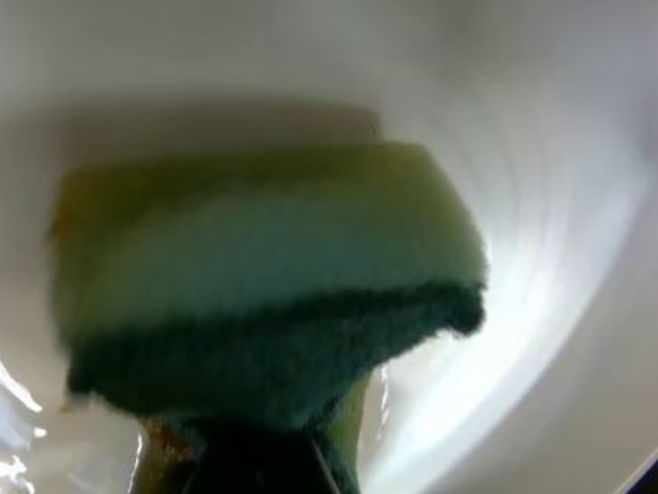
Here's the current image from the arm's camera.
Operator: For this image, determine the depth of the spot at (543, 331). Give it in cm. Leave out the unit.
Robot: 12.9
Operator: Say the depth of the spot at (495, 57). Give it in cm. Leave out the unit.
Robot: 9.0
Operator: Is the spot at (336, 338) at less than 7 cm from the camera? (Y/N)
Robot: N.
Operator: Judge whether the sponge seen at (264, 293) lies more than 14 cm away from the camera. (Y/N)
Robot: N.
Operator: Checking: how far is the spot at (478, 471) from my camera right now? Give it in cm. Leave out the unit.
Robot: 14.0
